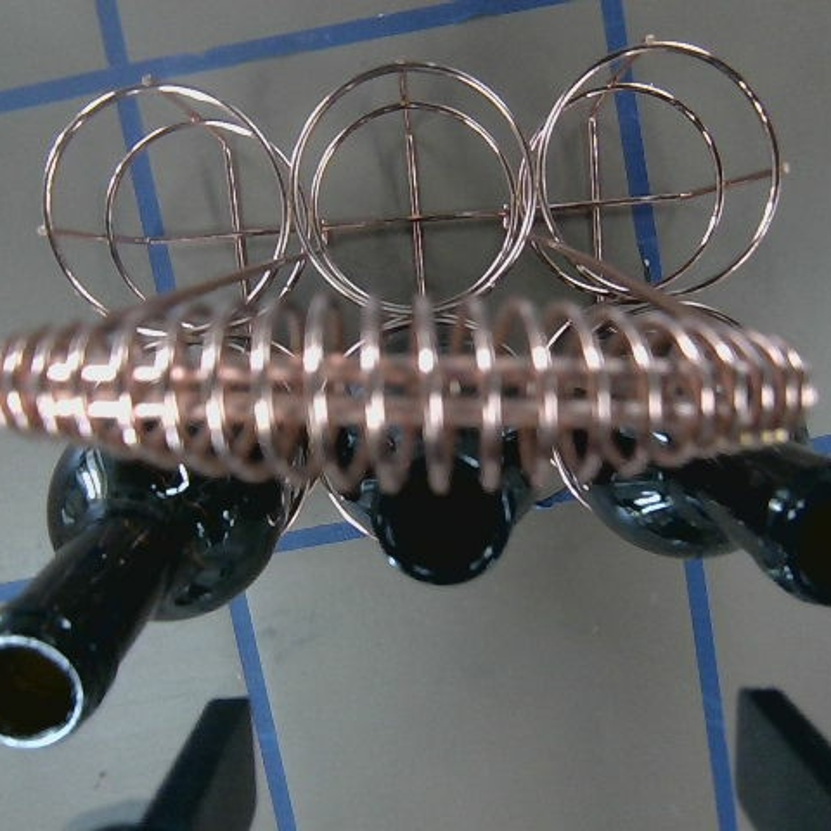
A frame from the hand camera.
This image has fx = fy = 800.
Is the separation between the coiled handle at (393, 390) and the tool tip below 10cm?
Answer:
Yes.
